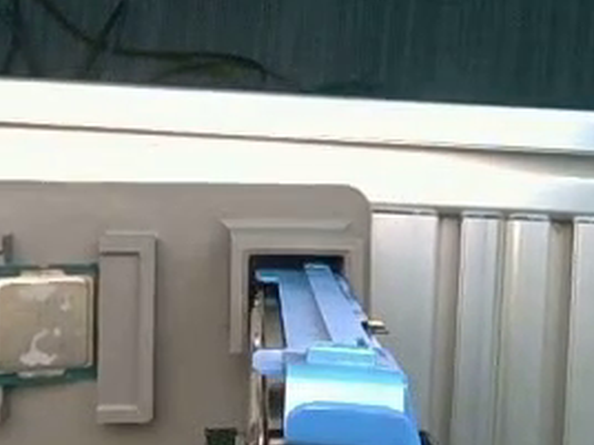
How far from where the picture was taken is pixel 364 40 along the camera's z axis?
3.699 ft

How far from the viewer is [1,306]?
0.279 m

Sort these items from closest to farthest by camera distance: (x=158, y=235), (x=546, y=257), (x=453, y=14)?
(x=158, y=235) → (x=546, y=257) → (x=453, y=14)

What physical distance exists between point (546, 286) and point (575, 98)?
2.984 ft

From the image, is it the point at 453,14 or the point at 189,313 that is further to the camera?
the point at 453,14

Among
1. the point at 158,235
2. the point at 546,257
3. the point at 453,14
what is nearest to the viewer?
the point at 158,235

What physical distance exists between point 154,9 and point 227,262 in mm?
873

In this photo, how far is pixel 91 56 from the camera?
1101 mm

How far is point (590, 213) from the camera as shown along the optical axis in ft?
1.023

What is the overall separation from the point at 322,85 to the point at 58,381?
872 mm

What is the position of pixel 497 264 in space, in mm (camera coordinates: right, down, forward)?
(70, 14, 311)

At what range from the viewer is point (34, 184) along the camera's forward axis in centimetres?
28.7

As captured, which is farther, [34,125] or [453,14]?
[453,14]

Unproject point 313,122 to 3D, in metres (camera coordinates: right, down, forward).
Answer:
(0.006, -0.035, 0.302)

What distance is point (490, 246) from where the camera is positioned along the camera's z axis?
310 mm

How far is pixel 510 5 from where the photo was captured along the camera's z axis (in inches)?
44.98

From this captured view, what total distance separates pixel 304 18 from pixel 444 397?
870 mm

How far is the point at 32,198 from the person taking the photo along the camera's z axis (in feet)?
0.940

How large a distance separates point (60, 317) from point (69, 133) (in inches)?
2.44

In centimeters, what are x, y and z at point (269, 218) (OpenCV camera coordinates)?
(-0.9, -0.2, 29.2)

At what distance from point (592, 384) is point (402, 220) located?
0.293ft

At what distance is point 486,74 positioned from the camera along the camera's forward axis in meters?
1.145
